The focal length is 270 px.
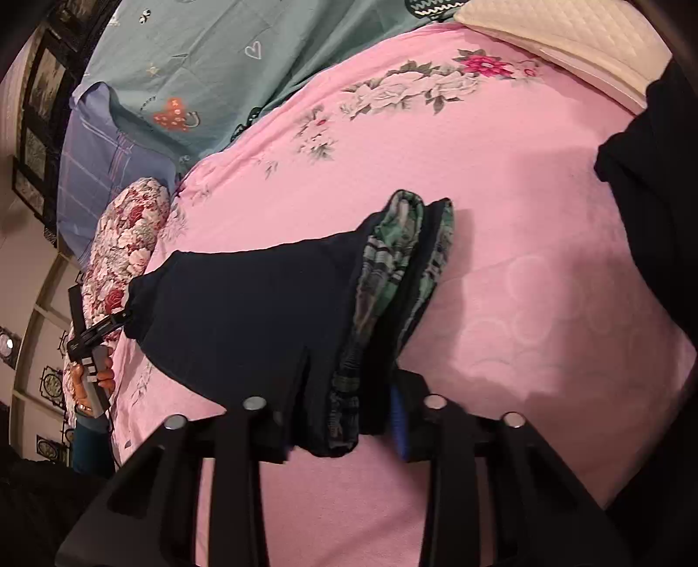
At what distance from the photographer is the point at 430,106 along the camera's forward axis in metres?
0.228

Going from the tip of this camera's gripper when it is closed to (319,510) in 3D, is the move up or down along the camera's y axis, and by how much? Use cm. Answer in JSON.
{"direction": "down", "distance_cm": 7.8}

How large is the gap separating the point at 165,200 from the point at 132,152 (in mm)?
233

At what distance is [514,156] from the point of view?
14.7cm

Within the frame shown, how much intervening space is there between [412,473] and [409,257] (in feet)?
0.325

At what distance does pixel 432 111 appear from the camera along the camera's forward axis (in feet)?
0.727

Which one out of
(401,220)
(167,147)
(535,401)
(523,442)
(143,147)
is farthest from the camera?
(167,147)

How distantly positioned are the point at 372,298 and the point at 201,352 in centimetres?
18.7

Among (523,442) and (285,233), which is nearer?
(523,442)

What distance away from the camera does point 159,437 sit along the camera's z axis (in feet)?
0.179

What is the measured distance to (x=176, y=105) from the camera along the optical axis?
1.671 feet

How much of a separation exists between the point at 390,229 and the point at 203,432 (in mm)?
108

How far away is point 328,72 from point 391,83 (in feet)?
0.686

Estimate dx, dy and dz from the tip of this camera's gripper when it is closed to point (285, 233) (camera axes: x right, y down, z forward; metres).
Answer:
(-0.059, -0.086, 0.120)

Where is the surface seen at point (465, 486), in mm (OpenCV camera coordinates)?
(27, 46, 44)

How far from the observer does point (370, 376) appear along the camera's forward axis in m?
0.109

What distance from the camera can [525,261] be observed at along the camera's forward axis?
0.113 metres

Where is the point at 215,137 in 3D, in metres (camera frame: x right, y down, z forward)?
(-0.388, -0.440, 0.645)

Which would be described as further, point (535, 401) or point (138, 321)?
point (138, 321)

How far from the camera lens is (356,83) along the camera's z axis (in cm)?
34.1

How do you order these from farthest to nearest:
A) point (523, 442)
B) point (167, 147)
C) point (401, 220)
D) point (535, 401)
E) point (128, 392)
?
point (167, 147), point (128, 392), point (401, 220), point (535, 401), point (523, 442)

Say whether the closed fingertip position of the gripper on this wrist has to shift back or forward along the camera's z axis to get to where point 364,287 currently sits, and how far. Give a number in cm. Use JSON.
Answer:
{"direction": "back", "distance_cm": 2.1}

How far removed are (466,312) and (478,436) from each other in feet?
0.220

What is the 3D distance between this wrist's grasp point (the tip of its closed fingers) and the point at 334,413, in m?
0.040

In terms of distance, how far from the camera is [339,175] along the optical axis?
250 millimetres

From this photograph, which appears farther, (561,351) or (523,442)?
(561,351)

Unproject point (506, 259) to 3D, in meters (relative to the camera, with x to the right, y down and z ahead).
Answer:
(0.082, -0.013, 0.120)
